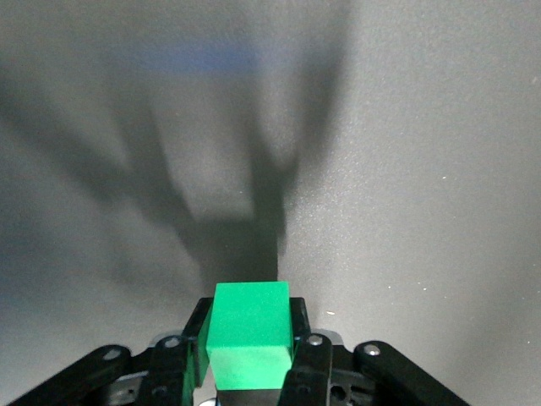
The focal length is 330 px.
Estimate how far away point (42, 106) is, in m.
0.12
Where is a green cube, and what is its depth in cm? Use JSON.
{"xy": [250, 336], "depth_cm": 13.2}
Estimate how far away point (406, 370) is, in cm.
9.9
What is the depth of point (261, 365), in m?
0.14
